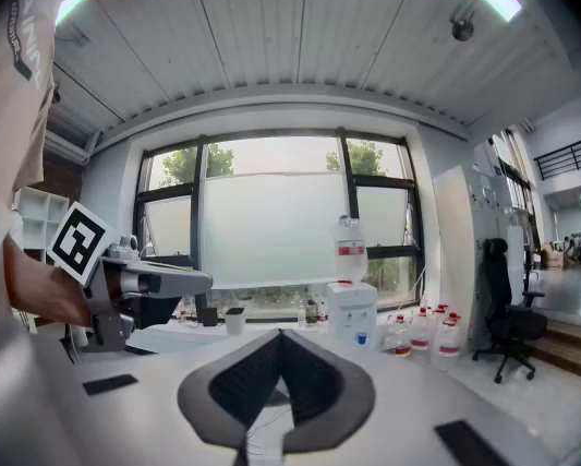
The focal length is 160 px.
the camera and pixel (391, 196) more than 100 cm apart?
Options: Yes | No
Yes
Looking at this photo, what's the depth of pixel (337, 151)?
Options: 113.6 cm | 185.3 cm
185.3 cm
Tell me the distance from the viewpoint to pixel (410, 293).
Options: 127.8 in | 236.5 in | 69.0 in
69.0 in
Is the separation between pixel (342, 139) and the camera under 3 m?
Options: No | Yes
Yes
